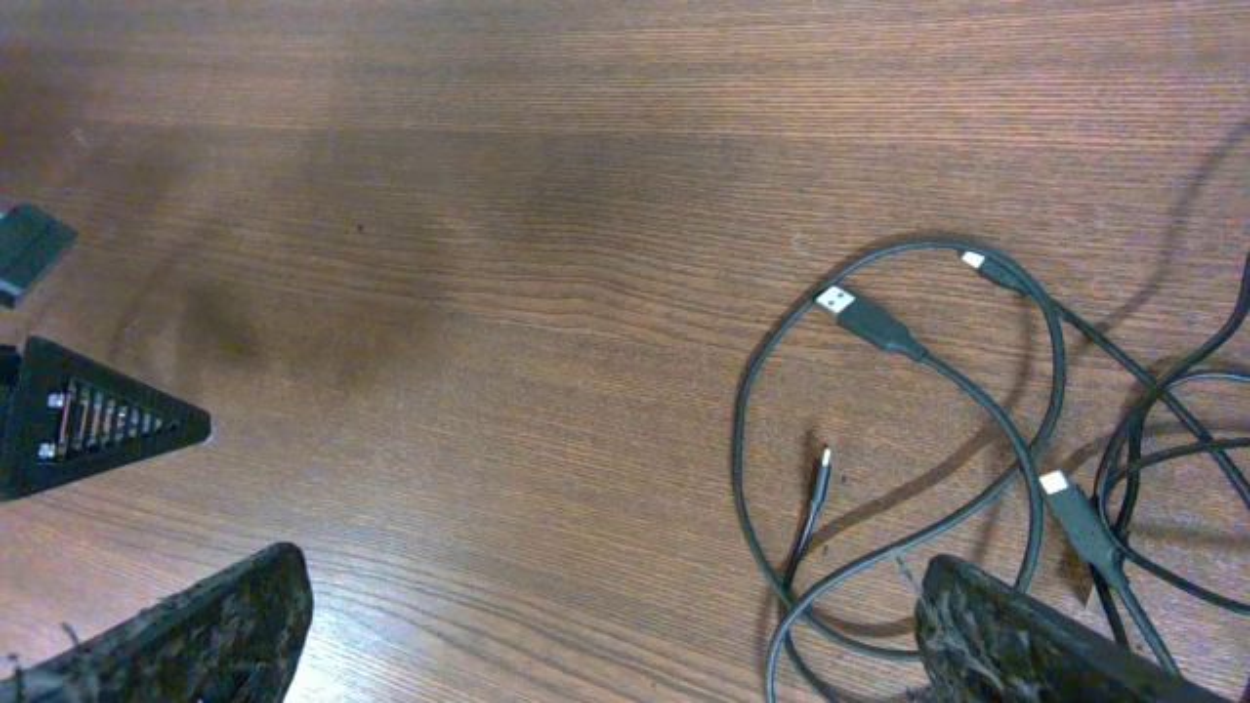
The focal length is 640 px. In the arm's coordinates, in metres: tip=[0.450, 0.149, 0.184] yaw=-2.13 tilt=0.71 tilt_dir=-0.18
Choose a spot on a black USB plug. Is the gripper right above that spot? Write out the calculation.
Black USB plug: pixel (866, 321)
Where the gripper would land: (754, 523)
Offset right in the picture ≈ 0.051 m
Offset up in the picture ≈ 0.085 m
Picture right, in the arm's axes = (cos(yaw), sin(yaw)) = (cos(-2.13), sin(-2.13)) = (-0.531, -0.848)
Picture up, in the arm's axes = (-sin(yaw), cos(yaw)) = (0.848, -0.531)
Move = offset right × picture right + offset up × picture up = 0.051 × (-0.531, -0.848) + 0.085 × (0.848, -0.531) = (0.045, -0.088) m
Target = tip + move = (0.450, 0.149) + (0.045, -0.088) = (0.495, 0.061) m
Distance to move = √(0.045² + (-0.088)²) = 0.099 m
Lined up (within 0.02 m)? 0.099 ≥ 0.02, so no
